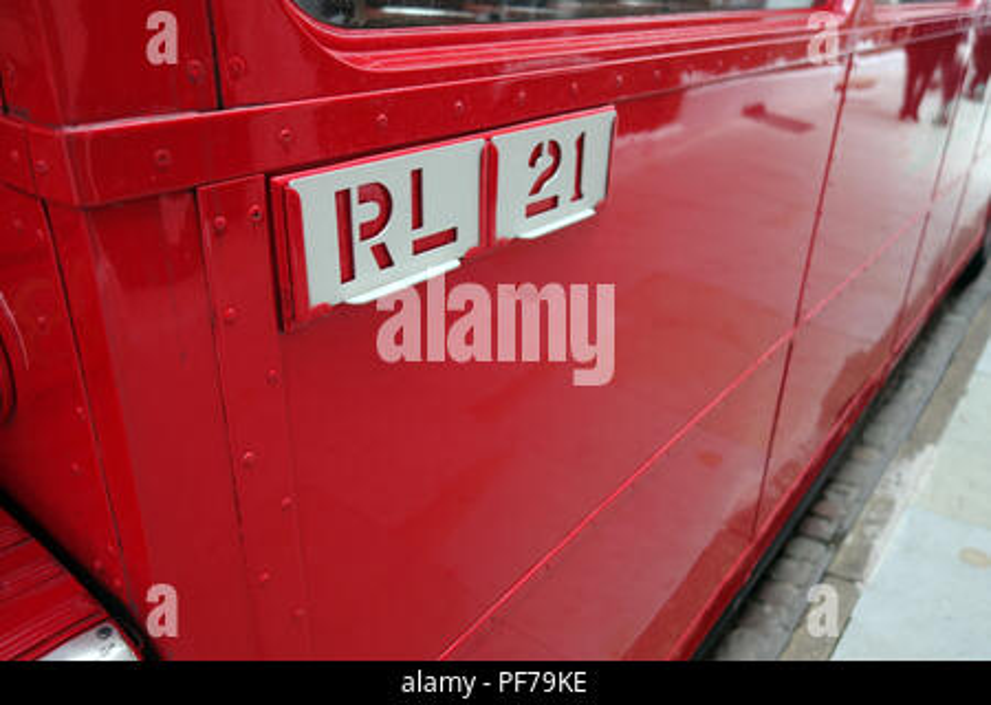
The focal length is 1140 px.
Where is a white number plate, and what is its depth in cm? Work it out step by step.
Location: (432, 210)
Edges: (282, 258), (608, 148)
Apparent size = √((608 − 282)² + (258 − 148)²) = 344 px
Real size ≈ 25.0 cm
Distance from the camera = focal length × real size / apparent size = 1140 × 25.0 / 344 = 82.8 cm
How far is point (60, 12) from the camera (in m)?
0.651
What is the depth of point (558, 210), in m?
0.974
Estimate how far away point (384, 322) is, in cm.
85.6
